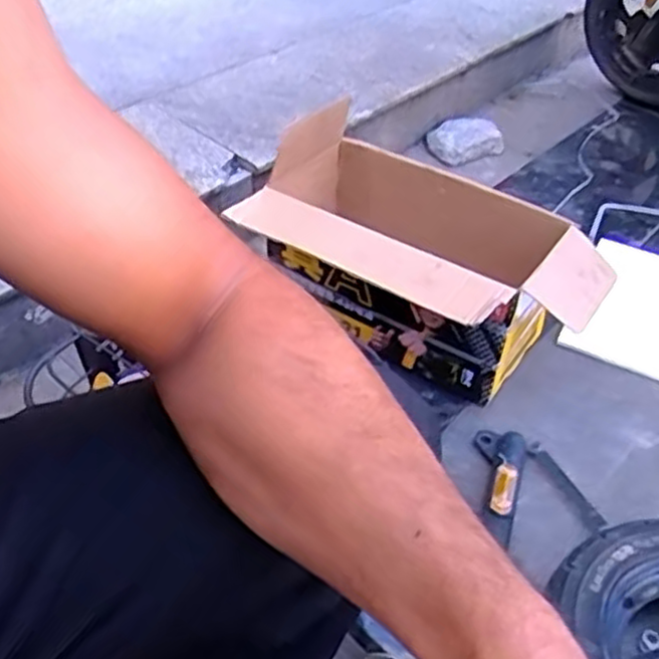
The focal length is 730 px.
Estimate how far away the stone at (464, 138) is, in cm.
152.6
